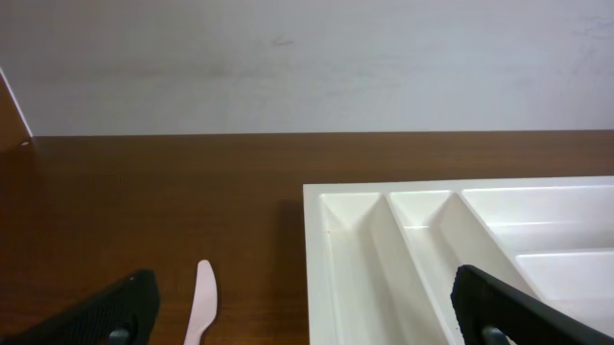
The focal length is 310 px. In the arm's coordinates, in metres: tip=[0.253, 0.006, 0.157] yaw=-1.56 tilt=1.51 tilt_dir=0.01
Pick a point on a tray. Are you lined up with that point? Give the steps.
Tray: pixel (393, 233)
Spot straight below the gripper: below the image
Error right in the image ≈ 0.085 m
Error up in the image ≈ 0.178 m
Image right, in the arm's axes = (cos(yaw), sin(yaw)) = (cos(-1.56), sin(-1.56)) = (0.011, -1.000)
Image up, in the arm's axes = (-sin(yaw), cos(yaw)) = (1.000, 0.011)
Move = error right · image right + error up · image up = 0.085 · (0.011, -1.000) + 0.178 · (1.000, 0.011) = (0.179, -0.083) m
Goal = tip + move = (0.253, 0.006) + (0.179, -0.083) = (0.432, -0.077) m
Length of the move = √(0.179² + (-0.083)²) = 0.197 m
Lined up (within 0.02 m)? 0.197 ≥ 0.02, so no
